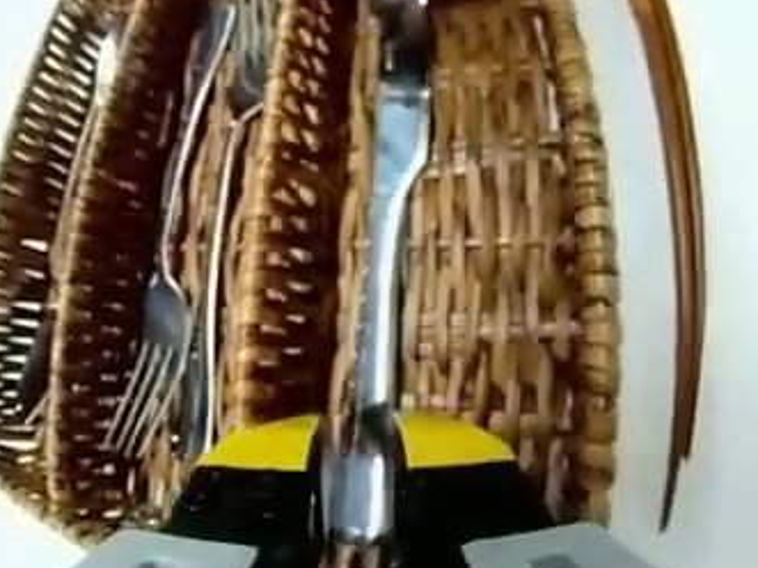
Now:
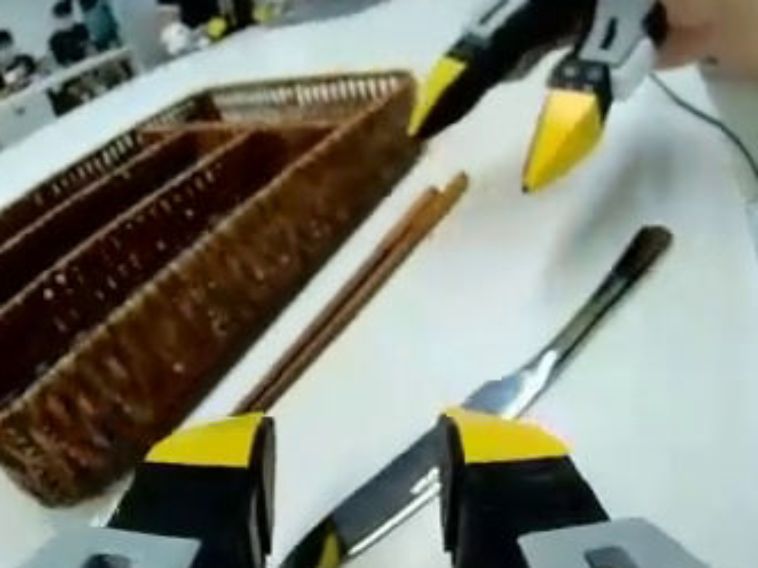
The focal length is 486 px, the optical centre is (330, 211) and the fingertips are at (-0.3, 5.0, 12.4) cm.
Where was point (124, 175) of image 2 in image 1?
[127, 77]
